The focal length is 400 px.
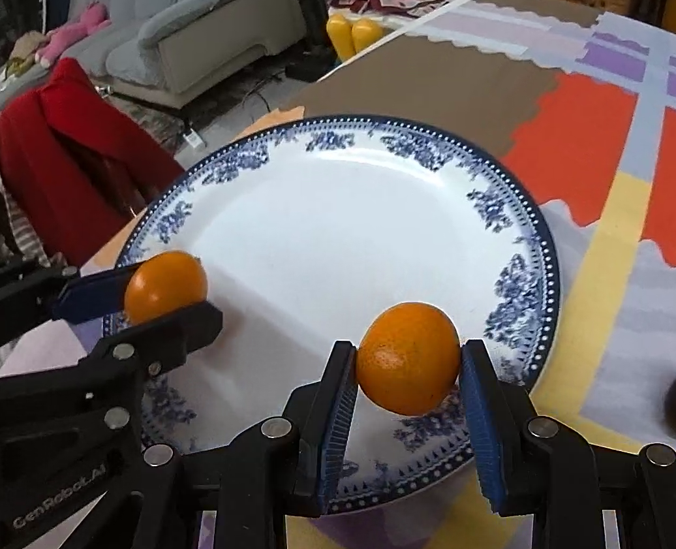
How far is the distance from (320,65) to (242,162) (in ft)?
5.65

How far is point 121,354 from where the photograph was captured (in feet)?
0.37

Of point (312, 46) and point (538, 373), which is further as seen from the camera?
point (312, 46)

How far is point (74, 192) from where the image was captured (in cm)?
36.6

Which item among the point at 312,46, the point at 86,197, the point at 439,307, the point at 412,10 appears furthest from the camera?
the point at 312,46

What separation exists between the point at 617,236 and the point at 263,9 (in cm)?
193.5

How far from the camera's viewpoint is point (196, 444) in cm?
13.9

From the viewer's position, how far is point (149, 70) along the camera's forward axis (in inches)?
56.62

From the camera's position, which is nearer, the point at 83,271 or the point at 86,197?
the point at 83,271

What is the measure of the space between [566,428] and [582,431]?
0.08 metres

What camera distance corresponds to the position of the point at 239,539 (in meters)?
0.05

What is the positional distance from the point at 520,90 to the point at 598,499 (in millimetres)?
292

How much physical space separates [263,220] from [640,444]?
0.679 ft

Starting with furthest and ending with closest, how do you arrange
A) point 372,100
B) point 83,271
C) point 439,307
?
point 372,100 > point 83,271 > point 439,307

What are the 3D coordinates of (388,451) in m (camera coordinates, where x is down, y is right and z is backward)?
(0.061, 0.015, -0.128)

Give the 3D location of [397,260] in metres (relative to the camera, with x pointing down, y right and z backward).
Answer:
(-0.006, 0.027, -0.182)

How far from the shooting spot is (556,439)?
0.07 m

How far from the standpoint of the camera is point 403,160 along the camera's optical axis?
216 mm

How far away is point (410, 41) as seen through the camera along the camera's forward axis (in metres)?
0.34

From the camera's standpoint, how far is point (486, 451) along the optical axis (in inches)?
3.00

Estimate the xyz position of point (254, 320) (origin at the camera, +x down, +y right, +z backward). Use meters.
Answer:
(0.021, -0.038, -0.178)

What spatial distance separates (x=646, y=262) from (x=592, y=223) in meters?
0.04
